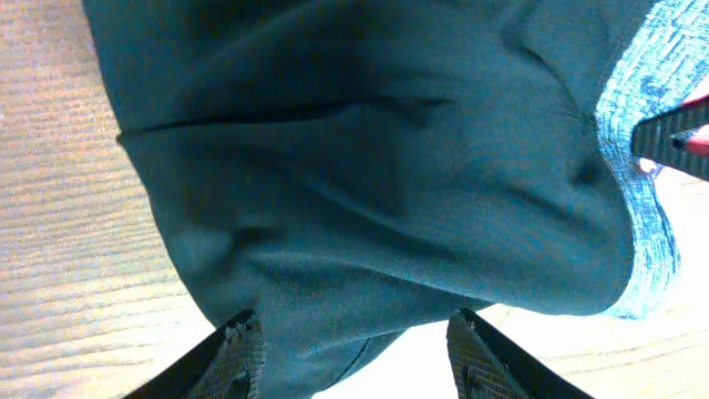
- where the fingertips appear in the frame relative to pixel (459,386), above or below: above
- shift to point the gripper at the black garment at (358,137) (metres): 0.001 right and 0.025 up
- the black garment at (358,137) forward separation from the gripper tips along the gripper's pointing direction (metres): 0.088
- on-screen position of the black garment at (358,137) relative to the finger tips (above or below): above
